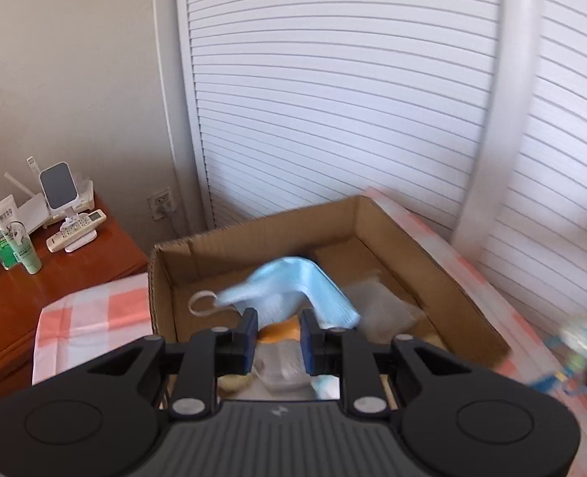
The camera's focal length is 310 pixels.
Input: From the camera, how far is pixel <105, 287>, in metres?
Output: I'd say 0.343 m.
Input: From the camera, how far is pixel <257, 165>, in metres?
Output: I'd say 0.724 m.
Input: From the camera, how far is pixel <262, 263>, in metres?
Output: I'd say 0.362 m.
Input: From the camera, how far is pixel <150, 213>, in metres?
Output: I'd say 0.903 m.
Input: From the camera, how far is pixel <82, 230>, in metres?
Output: I'd say 0.491 m.
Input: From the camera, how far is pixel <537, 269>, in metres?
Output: I'd say 0.328 m.
